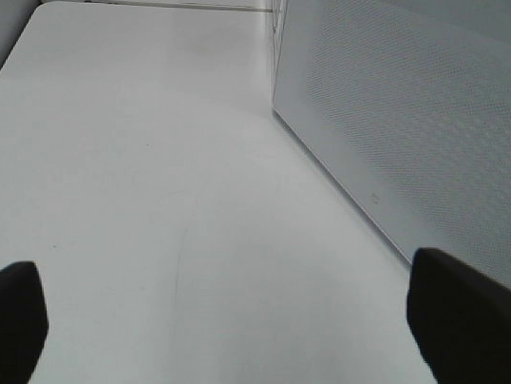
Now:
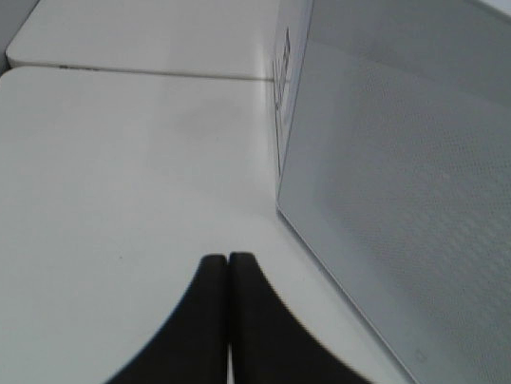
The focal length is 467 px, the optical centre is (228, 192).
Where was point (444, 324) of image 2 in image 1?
[390, 169]
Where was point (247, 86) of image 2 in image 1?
[249, 16]
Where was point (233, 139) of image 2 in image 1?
[236, 59]
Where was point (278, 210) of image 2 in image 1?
[273, 110]
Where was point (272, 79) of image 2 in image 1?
[270, 10]
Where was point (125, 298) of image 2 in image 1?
[154, 174]
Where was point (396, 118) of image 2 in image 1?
[355, 12]
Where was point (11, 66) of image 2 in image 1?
[42, 1]
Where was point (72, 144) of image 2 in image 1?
[101, 63]
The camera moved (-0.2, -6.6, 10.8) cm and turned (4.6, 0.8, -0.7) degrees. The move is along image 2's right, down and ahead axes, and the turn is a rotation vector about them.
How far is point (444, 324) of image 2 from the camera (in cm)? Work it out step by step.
Same point in image 1: (390, 169)
Lens distortion: small
With the camera's turn undone = (390, 169) rotated by (-4.6, -0.8, 0.7) degrees = (383, 208)
Shift in y = 208 - 324 = -116 px
Pixels from centre = 208 - 192 = 16 px
Depth = (focal length * move down - pixels from centre * move ahead) / shift = (467 * (-6.6) - 16 * 10.8) / (-116) = (-3082.2 - 172.8) / (-116) = -3255 / (-116) = 28.1 cm
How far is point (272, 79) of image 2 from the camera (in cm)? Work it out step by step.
Same point in image 1: (270, 10)
Lens distortion: small
With the camera's turn undone = (270, 10) rotated by (-4.6, -0.8, 0.7) degrees = (264, 53)
Shift in y = 53 - 79 = -26 px
Pixels from centre = 53 - 192 = -139 px
Depth = (focal length * move down - pixels from centre * move ahead) / shift = (467 * (-6.6) - (-139) * 10.8) / (-26) = (-3082.2 - (-1501.2)) / (-26) = -1581 / (-26) = 60.8 cm
